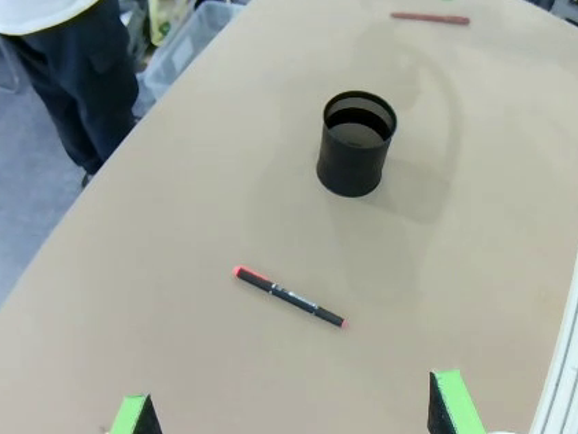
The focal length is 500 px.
What depth does the camera see the point at x=77, y=308 at? In centimetres, please.
Approximately 52.7cm.
Which is the more distant of the point at x=488, y=100 and the point at x=346, y=326?
The point at x=488, y=100.
Taking depth into account, what's the distance between the point at x=537, y=94 and the point at x=232, y=153? In centimetres, please.
Approximately 48.7cm.
